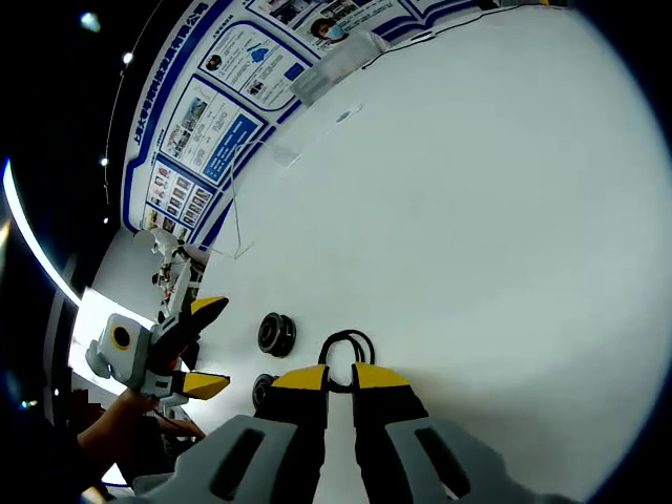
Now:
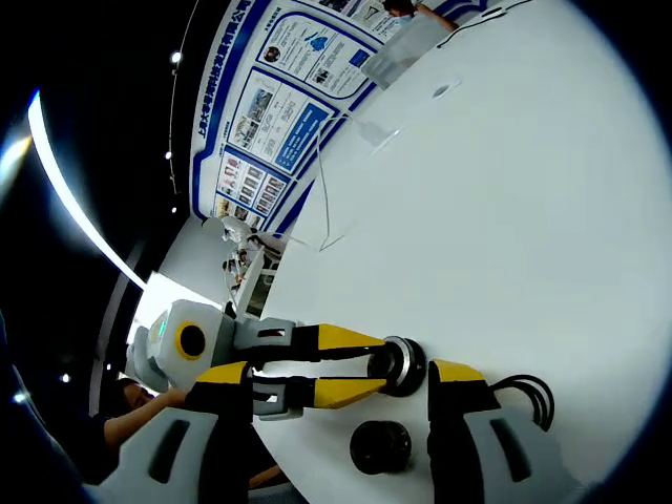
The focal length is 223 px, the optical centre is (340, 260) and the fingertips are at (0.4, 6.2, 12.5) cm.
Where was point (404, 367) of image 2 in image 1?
[276, 333]
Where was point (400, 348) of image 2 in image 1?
[276, 319]
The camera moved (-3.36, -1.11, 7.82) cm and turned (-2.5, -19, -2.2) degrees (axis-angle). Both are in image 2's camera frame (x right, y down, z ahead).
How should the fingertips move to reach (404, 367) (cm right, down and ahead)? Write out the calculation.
Same point in image 1: (276, 333)
Lens distortion: too large to triangulate
Depth ≈ 12.2 cm
Right of the camera ≈ 3.9 cm
Down from the camera ≈ 6.6 cm
From the fingertips = (right, down, depth) - fingertips = (3.9, 6.6, 12.2) - (0.4, 6.2, 12.5) = (3.5, 0.4, -0.3) cm
Between the fingers? maybe
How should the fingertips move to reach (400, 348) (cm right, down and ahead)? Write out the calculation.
Same point in image 1: (276, 319)
Lens distortion: too large to triangulate
Depth ≈ 13.2 cm
Right of the camera ≈ 3.9 cm
Down from the camera ≈ 5.7 cm
From the fingertips = (right, down, depth) - fingertips = (3.9, 5.7, 13.2) - (0.4, 6.2, 12.5) = (3.5, -0.5, 0.7) cm
Between the fingers? maybe
